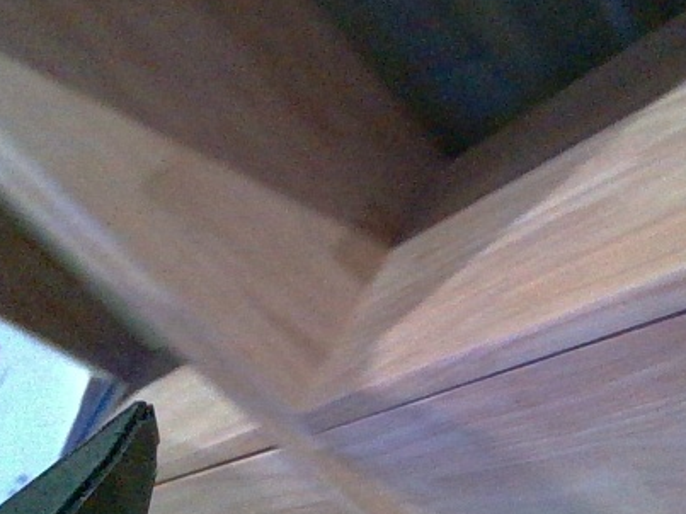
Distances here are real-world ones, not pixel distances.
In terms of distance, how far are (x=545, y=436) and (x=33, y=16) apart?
37.7cm

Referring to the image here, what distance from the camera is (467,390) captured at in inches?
12.21

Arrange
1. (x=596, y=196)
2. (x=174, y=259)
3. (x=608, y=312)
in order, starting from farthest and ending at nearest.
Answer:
1. (x=174, y=259)
2. (x=596, y=196)
3. (x=608, y=312)

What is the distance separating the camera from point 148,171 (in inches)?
17.05

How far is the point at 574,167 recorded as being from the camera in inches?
15.31

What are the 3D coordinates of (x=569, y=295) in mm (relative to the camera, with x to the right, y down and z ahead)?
(92, 16, 272)

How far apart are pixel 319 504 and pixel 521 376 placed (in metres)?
0.189

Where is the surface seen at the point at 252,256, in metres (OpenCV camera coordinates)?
(-0.061, 0.000, 0.466)

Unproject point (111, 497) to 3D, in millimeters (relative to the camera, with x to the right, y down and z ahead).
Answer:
(-29, 30, 84)

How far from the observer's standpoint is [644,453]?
11.40 inches

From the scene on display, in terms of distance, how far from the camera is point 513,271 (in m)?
0.329

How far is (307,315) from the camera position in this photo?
47.2 cm

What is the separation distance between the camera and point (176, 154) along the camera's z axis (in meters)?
0.456

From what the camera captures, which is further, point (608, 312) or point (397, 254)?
point (397, 254)

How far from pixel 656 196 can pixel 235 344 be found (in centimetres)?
25.7

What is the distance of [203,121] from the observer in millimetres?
487

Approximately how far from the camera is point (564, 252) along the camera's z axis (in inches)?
12.13

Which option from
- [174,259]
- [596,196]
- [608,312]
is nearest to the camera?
[608,312]

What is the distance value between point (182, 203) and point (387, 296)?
0.476 ft

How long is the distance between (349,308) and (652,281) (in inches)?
9.78

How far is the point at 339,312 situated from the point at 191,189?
12.9 cm

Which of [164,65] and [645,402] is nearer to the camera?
[645,402]

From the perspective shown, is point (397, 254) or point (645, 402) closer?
point (645, 402)
